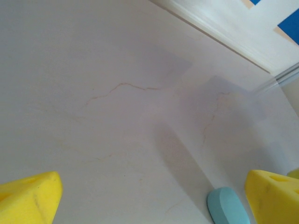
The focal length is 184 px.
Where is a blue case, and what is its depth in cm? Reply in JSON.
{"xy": [226, 206], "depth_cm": 21.6}
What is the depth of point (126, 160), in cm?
20.1
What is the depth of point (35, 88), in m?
0.185
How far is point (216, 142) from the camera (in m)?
0.309
